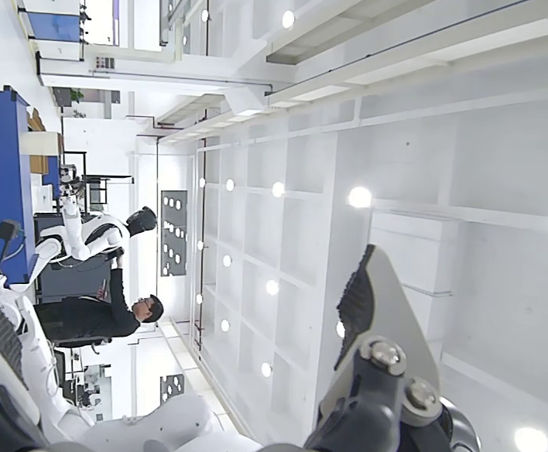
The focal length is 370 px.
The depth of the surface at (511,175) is 5.920 meters.
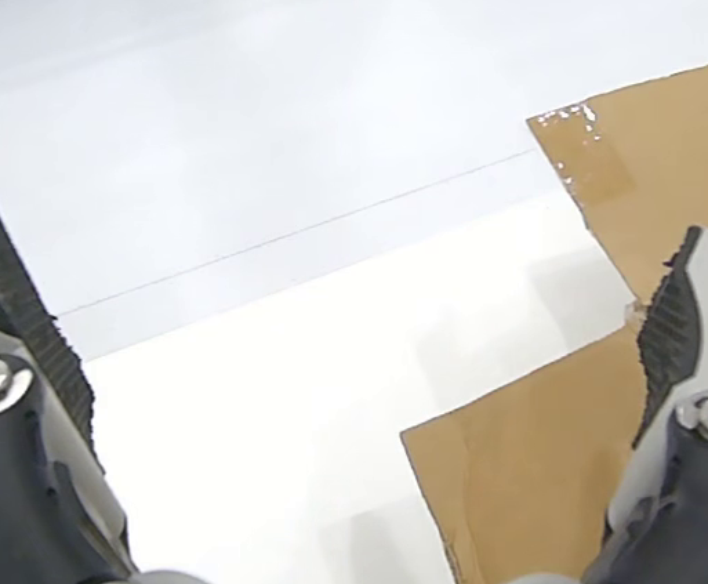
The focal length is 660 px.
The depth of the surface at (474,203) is 1.443 meters.
